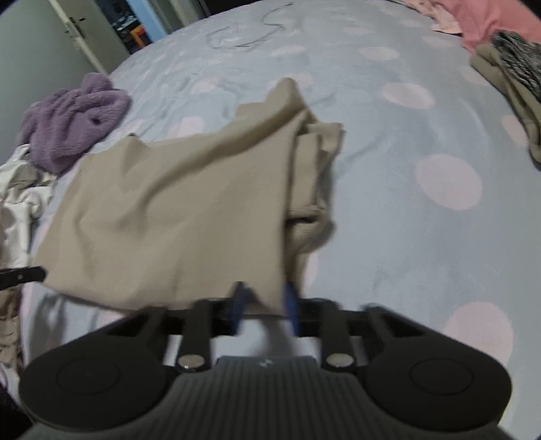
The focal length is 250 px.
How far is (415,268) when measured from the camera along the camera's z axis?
0.547 feet

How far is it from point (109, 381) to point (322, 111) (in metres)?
0.322

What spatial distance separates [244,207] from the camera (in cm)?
17.8

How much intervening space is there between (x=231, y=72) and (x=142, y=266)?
413mm

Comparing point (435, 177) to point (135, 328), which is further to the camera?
point (435, 177)

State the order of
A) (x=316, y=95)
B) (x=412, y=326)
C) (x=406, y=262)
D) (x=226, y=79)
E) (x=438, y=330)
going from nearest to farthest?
(x=412, y=326)
(x=438, y=330)
(x=406, y=262)
(x=316, y=95)
(x=226, y=79)

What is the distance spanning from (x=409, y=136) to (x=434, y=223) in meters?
0.110

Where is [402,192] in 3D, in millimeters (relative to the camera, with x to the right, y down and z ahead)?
(121, -32, 201)

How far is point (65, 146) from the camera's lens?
1.376 feet

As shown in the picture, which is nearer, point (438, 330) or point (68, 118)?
point (438, 330)

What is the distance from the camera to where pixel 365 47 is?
358 millimetres

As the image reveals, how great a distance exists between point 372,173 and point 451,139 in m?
0.114

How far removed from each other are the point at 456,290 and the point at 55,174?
0.779 metres

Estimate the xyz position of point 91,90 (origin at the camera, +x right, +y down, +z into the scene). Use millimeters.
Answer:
(-466, -369, 479)

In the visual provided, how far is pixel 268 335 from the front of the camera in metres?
0.178

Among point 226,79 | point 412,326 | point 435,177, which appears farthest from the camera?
point 226,79

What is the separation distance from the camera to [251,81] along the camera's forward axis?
37.8 cm

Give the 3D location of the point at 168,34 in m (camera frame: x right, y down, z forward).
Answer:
(-1.414, -2.824, 2.657)

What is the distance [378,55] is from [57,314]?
653 mm

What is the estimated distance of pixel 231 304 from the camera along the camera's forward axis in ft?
0.319

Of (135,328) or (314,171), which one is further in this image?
(314,171)

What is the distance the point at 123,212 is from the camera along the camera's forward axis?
0.798 ft

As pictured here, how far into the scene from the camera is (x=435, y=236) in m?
0.172
